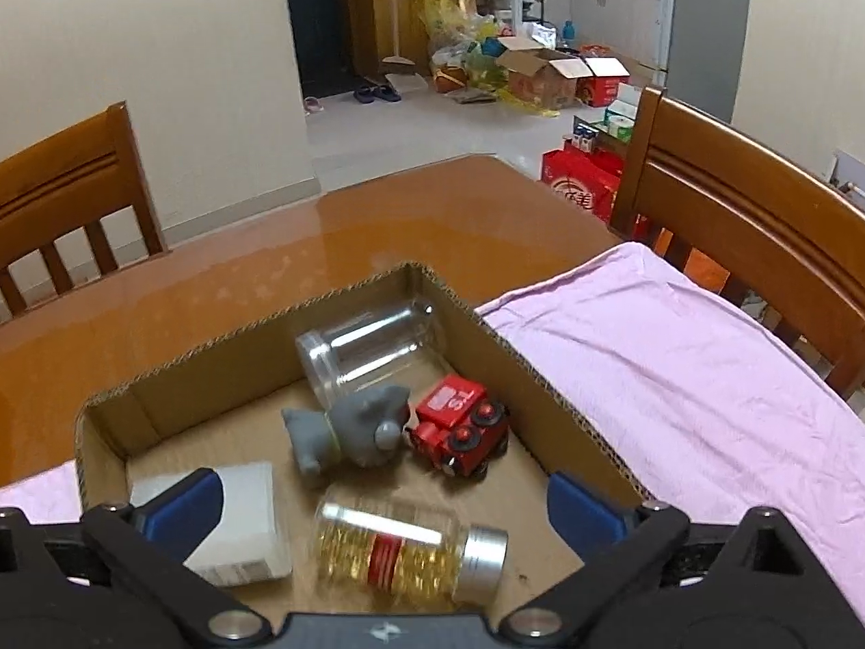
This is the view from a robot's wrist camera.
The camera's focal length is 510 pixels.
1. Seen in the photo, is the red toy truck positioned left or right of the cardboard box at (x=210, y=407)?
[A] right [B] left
[A]
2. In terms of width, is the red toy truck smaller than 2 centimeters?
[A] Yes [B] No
[B]
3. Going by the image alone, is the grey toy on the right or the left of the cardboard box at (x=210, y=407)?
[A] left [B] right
[B]
